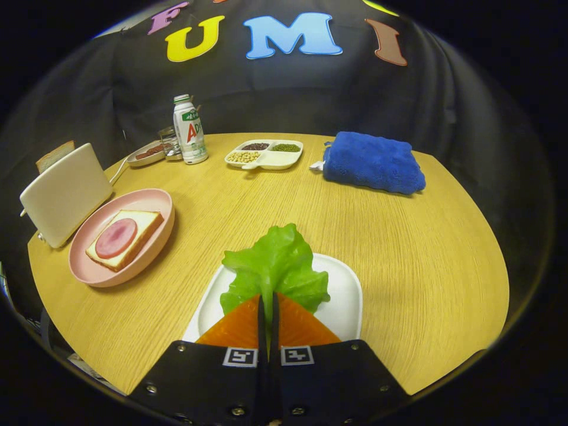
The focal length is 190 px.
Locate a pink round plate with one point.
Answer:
[87, 269]

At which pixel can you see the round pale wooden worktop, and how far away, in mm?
(389, 236), 225 mm

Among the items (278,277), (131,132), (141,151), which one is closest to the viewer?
(278,277)

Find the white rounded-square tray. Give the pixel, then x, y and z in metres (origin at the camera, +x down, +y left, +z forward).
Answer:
(344, 296), at (0.085, -0.056, 0.155)

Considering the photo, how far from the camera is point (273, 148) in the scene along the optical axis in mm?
451

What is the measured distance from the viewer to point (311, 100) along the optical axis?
1.959 ft

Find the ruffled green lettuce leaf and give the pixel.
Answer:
[276,266]

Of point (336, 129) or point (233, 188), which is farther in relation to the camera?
point (336, 129)

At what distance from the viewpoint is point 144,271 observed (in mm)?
186

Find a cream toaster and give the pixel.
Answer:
(66, 192)

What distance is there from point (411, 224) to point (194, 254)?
0.990ft

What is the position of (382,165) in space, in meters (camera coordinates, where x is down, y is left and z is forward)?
(-0.093, -0.168, 0.291)

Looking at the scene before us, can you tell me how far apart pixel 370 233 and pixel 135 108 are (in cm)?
125.7

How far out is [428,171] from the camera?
385 mm

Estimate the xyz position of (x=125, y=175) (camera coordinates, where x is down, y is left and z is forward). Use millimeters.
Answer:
(-143, 490, 444)

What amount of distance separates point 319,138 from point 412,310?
0.55m

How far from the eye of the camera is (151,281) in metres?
0.18

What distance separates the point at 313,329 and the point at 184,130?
0.48 metres

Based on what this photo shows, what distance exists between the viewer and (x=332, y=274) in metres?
0.17

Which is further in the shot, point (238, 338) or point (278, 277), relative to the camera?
point (278, 277)

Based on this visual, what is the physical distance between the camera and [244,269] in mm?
158

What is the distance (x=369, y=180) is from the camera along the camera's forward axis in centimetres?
30.6
